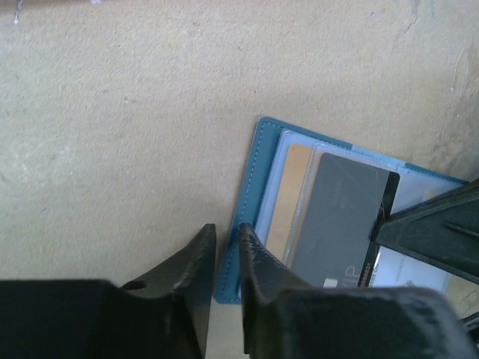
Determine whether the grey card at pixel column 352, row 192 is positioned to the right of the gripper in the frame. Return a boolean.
True
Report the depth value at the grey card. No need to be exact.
Its depth is about 171 millimeters.
